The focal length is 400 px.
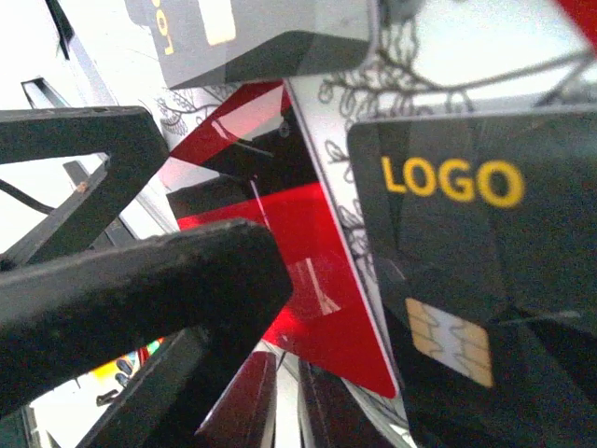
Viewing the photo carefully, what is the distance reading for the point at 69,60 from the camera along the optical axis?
0.572ft

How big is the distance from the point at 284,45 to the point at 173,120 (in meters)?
0.054

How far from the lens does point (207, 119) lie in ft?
0.255

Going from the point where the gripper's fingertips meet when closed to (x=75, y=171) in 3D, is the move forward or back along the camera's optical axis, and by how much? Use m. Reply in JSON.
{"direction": "forward", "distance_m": 0.170}

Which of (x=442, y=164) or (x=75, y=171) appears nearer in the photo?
(x=442, y=164)

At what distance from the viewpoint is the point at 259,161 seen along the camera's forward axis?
0.067 m

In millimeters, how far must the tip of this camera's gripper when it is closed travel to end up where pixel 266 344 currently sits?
13

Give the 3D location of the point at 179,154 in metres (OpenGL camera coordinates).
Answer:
(-0.029, 0.017, -0.098)

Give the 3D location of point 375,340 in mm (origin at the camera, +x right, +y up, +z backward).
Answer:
(12, -17, -61)

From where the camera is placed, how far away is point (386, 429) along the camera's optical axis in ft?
0.231

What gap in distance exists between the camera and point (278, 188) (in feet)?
0.215

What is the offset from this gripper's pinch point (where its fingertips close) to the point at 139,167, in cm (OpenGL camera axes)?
(-3.9, 4.9, -0.7)

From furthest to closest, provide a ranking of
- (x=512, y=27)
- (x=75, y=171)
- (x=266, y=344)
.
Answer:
(x=75, y=171), (x=266, y=344), (x=512, y=27)

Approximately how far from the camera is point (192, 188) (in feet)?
0.325

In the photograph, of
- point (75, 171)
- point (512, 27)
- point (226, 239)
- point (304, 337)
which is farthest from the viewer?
point (75, 171)

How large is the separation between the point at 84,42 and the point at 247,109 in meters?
0.107

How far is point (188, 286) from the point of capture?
0.048m

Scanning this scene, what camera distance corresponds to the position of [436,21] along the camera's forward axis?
33 millimetres

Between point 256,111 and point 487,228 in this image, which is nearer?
point 487,228

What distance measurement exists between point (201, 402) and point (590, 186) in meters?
0.053

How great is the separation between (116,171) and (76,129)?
1.4 centimetres

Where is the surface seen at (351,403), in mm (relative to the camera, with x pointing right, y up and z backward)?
(9, -29, -65)

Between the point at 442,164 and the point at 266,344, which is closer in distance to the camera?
the point at 442,164

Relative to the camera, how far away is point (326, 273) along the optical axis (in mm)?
64

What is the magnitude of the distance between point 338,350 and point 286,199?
0.029 m

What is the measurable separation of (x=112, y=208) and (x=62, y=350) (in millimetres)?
71

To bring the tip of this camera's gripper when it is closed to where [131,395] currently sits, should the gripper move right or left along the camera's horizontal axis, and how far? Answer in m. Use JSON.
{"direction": "left", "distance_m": 0.021}
